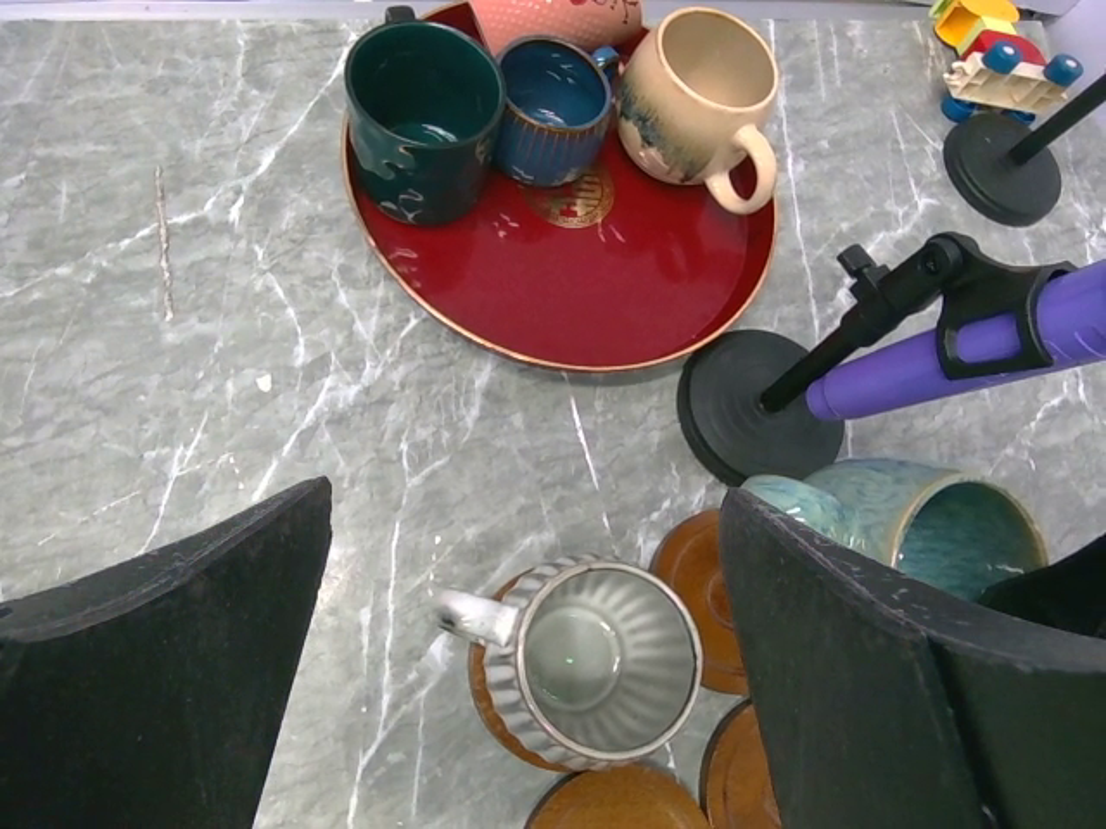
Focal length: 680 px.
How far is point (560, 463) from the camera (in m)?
0.416
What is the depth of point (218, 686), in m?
0.100
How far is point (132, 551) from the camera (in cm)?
34.7
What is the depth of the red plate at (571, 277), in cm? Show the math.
Actual size ≈ 26.6 cm
Edge pixels: (394, 274), (773, 236)
Size in pixels = √((773 − 394)² + (274 − 236)²) = 381 px
Distance = focal length × actual size ÷ size in pixels = 680 × 26.6 ÷ 381 = 47.5 cm
